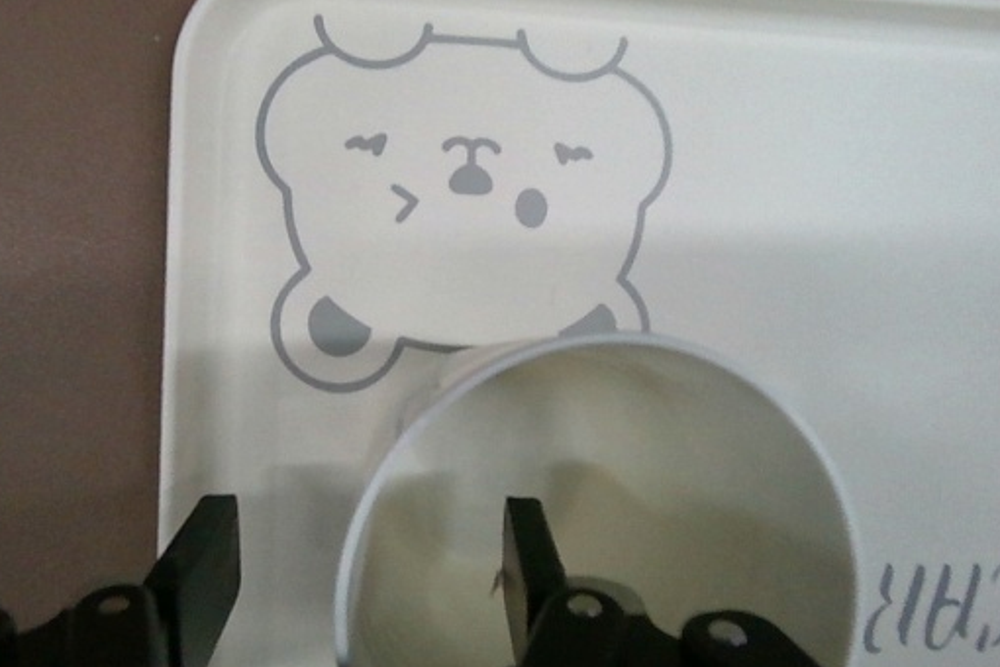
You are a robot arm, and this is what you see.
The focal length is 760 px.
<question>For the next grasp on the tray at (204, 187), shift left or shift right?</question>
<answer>Left</answer>
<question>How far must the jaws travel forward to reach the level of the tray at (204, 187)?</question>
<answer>~1.9 centimeters</answer>
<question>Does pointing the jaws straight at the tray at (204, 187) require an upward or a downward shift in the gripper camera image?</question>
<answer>Up</answer>
